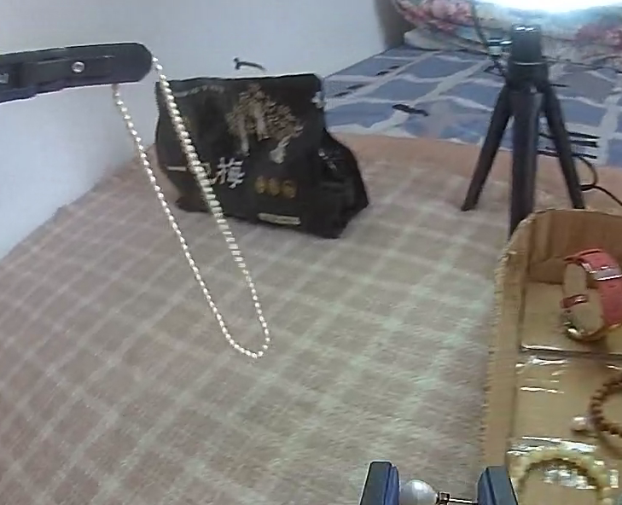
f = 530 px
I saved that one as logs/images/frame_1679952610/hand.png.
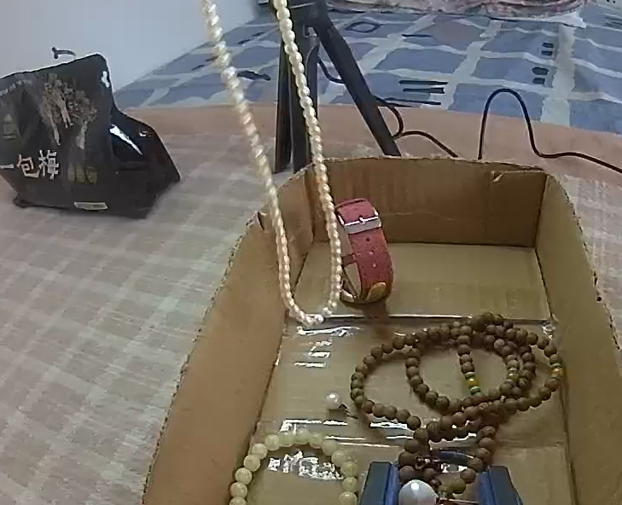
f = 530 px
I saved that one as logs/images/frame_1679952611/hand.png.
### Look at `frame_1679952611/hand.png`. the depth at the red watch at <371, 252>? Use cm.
27.2

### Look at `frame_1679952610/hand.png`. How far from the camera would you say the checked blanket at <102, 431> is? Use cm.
33.5

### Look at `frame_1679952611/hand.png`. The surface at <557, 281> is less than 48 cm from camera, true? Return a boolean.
True

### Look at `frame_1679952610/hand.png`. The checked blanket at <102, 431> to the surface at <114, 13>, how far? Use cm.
60.1

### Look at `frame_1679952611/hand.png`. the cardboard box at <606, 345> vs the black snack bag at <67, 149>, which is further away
black snack bag

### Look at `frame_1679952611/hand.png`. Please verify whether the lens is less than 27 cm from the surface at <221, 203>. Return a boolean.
False

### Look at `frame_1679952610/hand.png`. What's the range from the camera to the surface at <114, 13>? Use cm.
67.9

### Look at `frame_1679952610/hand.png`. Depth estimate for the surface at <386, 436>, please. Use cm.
28.5

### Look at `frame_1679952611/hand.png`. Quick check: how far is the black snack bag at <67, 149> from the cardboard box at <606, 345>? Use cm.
46.8

